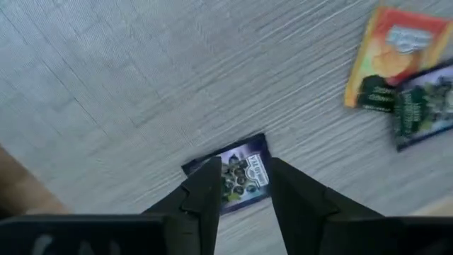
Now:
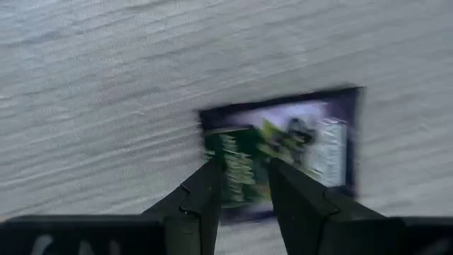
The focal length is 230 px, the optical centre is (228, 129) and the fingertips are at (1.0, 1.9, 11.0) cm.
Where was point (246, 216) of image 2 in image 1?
[225, 210]
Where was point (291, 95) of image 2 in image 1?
[228, 145]
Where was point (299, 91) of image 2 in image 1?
[231, 142]
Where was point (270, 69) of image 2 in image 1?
[212, 135]
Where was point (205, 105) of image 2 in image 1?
[183, 162]
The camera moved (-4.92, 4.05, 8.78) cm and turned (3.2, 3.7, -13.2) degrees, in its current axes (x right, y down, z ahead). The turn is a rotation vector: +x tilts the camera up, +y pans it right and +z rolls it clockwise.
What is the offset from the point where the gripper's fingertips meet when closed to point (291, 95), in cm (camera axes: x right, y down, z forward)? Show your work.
Same point in image 1: (228, 145)
Lens distortion: small
With the camera's turn undone = (228, 145) rotated by (-3.2, -3.7, 13.2) degrees = (208, 156)
Shift in x = 208 - 291 = -83 px
Pixels from centre = 208 - 228 = -20 px
Depth = (focal length × move right - pixels from centre × move ahead) / shift = (230 × (-4.92) - (-20) × 8.78) / (-83) = (-1131.6 - (-175.6)) / (-83) = -956 / (-83) = 11.5 cm
Right of the camera = (x - centre x) × depth / focal length = (291 - 228) × 11.5 / 230 = 3.1 cm
Down from the camera = (y - centre y) × depth / focal length = (95 - 129) × 11.5 / 230 = -1.7 cm
From the fingertips = (right, down, depth) - fingertips = (3.1, -1.7, 11.5) - (1.0, 1.9, 11.0) = (2.1, -3.6, 0.5) cm
Is that point where the fingertips would close? no
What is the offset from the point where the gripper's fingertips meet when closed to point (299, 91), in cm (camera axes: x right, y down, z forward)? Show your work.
Same point in image 1: (231, 142)
Lens distortion: small
With the camera's turn undone = (231, 142) rotated by (-3.2, -3.7, 13.2) degrees = (212, 153)
Shift in x = 212 - 299 = -87 px
Pixels from centre = 212 - 228 = -16 px
Depth = (focal length × move right - pixels from centre × move ahead) / shift = (230 × (-4.92) - (-16) × 8.78) / (-87) = (-1131.6 - (-140.48)) / (-87) = -991.12 / (-87) = 11.4 cm
Right of the camera = (x - centre x) × depth / focal length = (299 - 228) × 11.4 / 230 = 3.5 cm
Down from the camera = (y - centre y) × depth / focal length = (91 - 129) × 11.4 / 230 = -1.9 cm
From the fingertips = (right, down, depth) - fingertips = (3.5, -1.9, 11.4) - (1.0, 1.9, 11.0) = (2.5, -3.8, 0.4) cm
Is that point where the fingertips would close? no
